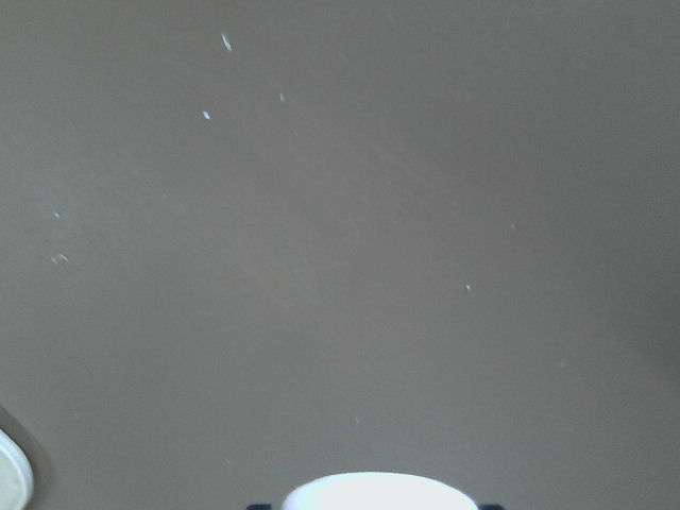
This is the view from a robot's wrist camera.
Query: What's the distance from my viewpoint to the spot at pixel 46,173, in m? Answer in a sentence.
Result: In this image, the depth of the spot at pixel 46,173 is roughly 0.341 meters.
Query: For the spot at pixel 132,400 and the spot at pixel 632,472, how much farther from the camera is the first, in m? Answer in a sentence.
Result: In this image, the spot at pixel 132,400 is behind the spot at pixel 632,472 by roughly 0.097 meters.
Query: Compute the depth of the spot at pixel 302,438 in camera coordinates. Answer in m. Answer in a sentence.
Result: The spot at pixel 302,438 is at a depth of 0.308 meters.
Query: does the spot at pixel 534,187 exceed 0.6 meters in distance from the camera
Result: Nope.
